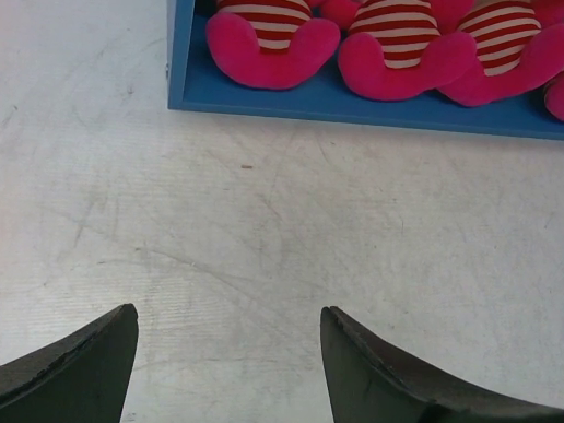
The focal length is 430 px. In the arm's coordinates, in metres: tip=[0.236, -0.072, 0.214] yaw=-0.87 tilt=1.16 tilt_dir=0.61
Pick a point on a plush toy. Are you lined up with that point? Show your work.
Plush toy: at (267, 42)
Where the gripper would land if lowered straight down: (184, 351)
Gap right in the picture ~ 0.048 m
Gap up in the picture ~ 0.241 m
Picture right, in the arm's axes = (cos(yaw), sin(yaw)) = (cos(-0.87), sin(-0.87)) = (0.645, -0.764)
Picture up, in the arm's axes = (-sin(yaw), cos(yaw)) = (0.764, 0.645)
Move = gap right * picture right + gap up * picture up = 0.048 * (0.645, -0.764) + 0.241 * (0.764, 0.645) = (0.215, 0.119) m
New position = tip + move = (0.236, -0.072) + (0.215, 0.119) = (0.451, 0.047) m
Length of the move = sqrt(0.215**2 + 0.119**2) = 0.246 m
Lined up (within 0.02 m)? 0.246 >= 0.02, so no
